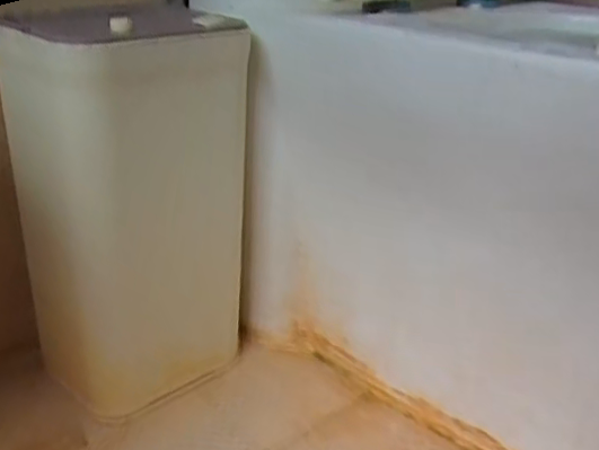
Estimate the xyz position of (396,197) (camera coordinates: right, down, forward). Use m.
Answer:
(0.092, -0.026, 0.662)

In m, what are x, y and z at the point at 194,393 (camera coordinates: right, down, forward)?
(-0.114, 0.183, 0.761)

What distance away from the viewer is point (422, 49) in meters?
0.533

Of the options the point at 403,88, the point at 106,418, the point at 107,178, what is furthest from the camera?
the point at 106,418

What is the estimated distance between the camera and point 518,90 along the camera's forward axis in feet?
1.663

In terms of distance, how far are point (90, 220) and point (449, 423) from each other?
1.343 feet

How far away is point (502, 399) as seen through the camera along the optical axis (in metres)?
0.662

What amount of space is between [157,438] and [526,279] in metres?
0.387

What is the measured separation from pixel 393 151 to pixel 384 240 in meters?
0.108

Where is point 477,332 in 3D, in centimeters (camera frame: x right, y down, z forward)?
(17.1, 10.3, 66.8)

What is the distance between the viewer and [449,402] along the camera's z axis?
0.705 m

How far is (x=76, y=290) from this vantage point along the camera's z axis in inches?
27.16

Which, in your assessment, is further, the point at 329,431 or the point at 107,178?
the point at 329,431

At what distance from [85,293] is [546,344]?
436 millimetres

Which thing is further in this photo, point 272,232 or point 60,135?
point 272,232

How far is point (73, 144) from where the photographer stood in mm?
613

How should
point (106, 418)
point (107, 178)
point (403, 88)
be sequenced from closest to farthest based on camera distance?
point (403, 88) < point (107, 178) < point (106, 418)

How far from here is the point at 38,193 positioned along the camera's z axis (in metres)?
0.667

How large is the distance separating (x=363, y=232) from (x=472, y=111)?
0.665 feet

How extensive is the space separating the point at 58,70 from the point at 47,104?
0.037 meters

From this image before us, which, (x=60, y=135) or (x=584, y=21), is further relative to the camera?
(x=584, y=21)

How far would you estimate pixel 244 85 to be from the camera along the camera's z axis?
2.309 feet

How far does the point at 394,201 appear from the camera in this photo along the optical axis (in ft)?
2.186
